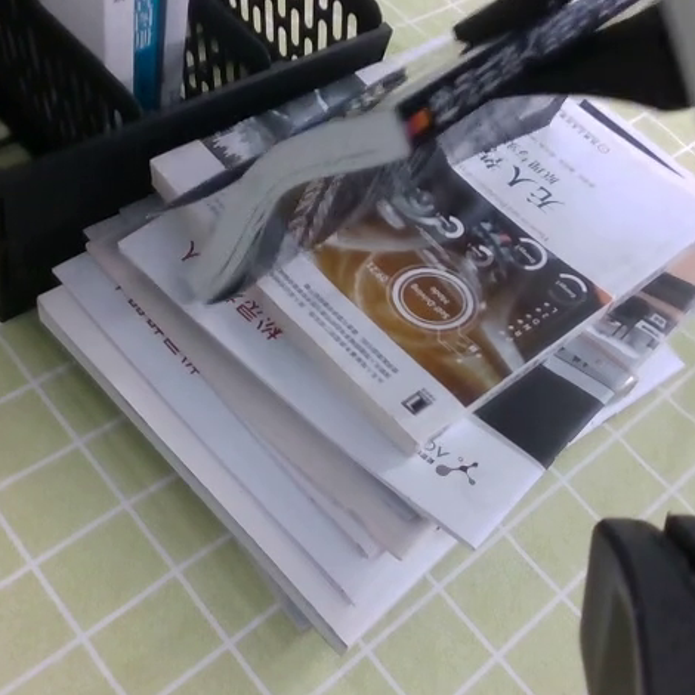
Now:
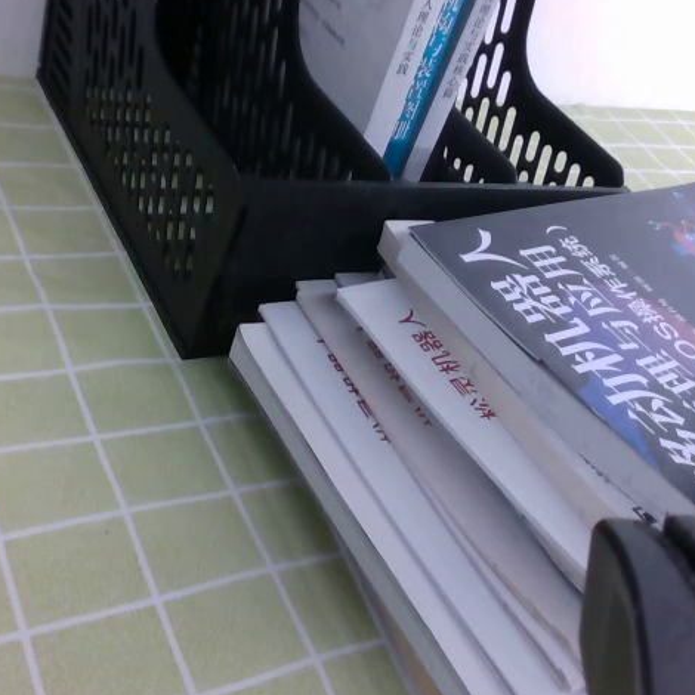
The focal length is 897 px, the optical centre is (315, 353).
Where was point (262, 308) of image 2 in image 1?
[56, 270]
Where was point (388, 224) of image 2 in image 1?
[152, 162]
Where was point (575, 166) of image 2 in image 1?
[337, 3]
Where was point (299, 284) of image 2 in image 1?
[87, 232]
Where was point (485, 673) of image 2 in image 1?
[302, 562]
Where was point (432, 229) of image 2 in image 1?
[190, 161]
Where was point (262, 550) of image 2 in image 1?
[114, 489]
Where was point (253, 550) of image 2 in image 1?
[107, 492]
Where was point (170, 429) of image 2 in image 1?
[7, 400]
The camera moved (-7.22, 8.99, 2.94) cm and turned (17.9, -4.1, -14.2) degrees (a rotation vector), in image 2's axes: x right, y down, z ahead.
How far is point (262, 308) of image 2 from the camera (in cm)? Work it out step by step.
Same point in image 1: (56, 270)
Lens distortion: small
With the camera's turn undone = (56, 270) rotated by (-17.9, 4.1, 14.2) degrees = (115, 496)
Disparity in y = 496 - 308 = 188 px
Pixels from centre = 496 - 353 = 143 px
Depth = (focal length * move down - pixels from centre * move ahead) / disparity = (897 * 8.99 - 143 * 2.94) / 188 = (8064.03 - 420.42) / 188 = 7643.61 / 188 = 40.7 cm
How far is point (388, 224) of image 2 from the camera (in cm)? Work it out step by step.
Same point in image 1: (152, 162)
Lens distortion: small
With the camera's turn undone = (152, 162) rotated by (-17.9, 4.1, 14.2) degrees = (236, 418)
Disparity in y = 418 - 224 = 194 px
Pixels from centre = 418 - 353 = 65 px
Depth = (focal length * move down - pixels from centre * move ahead) / disparity = (897 * 8.99 - 65 * 2.94) / 194 = (8064.03 - 191.1) / 194 = 7872.93 / 194 = 40.6 cm
